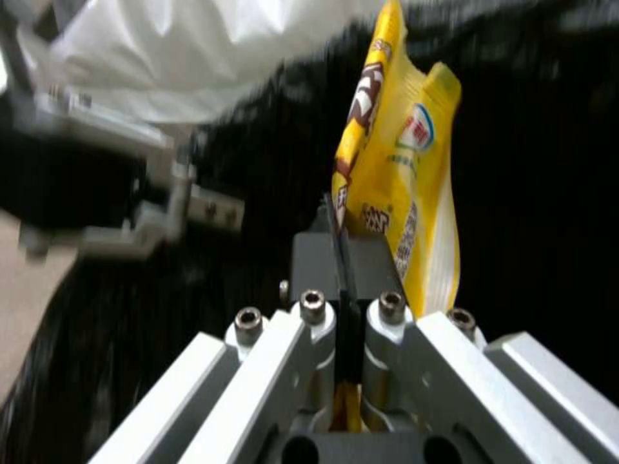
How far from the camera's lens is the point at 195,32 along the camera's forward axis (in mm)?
351

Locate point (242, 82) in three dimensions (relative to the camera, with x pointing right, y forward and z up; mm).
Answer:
(-74, 364, 134)

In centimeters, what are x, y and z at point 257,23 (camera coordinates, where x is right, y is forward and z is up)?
(-5.3, 34.0, 17.4)

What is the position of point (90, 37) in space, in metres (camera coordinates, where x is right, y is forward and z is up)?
(-0.252, 0.367, 0.176)

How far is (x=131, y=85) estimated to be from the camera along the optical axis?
38.3 cm

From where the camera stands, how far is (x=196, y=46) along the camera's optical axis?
354mm

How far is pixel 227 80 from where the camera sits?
1.194ft

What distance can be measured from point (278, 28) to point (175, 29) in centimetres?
11.8

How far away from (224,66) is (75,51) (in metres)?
0.179

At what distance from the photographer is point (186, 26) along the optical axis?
35.1 cm

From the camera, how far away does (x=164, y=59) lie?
36.6 centimetres

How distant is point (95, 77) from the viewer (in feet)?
1.249

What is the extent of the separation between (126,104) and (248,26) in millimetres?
177

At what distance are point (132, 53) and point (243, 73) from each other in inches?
5.30

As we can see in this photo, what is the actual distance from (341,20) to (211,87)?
0.160 m

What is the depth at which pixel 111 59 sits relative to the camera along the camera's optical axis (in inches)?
14.67

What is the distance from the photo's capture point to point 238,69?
1.172ft
